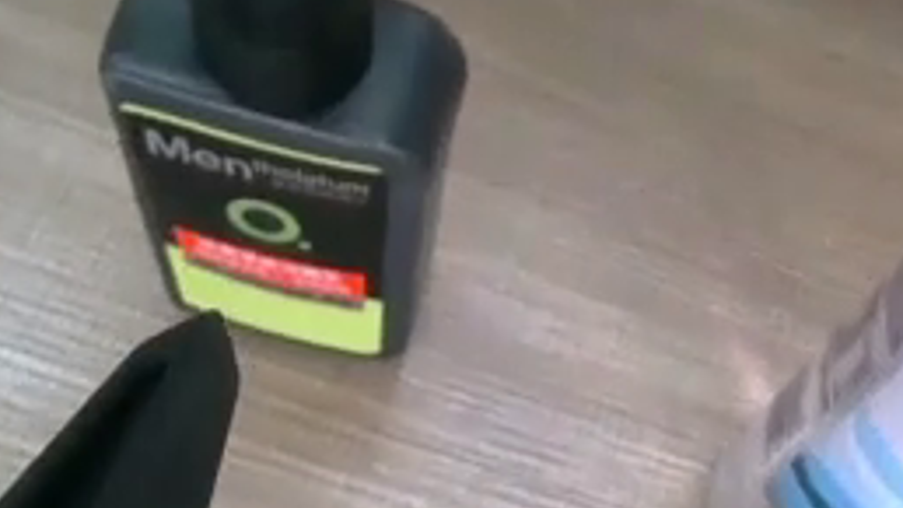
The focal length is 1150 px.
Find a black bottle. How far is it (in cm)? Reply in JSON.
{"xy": [285, 78], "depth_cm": 20.6}
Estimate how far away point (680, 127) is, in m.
0.356
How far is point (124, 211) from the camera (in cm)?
30.9
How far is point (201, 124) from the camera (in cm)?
21.9
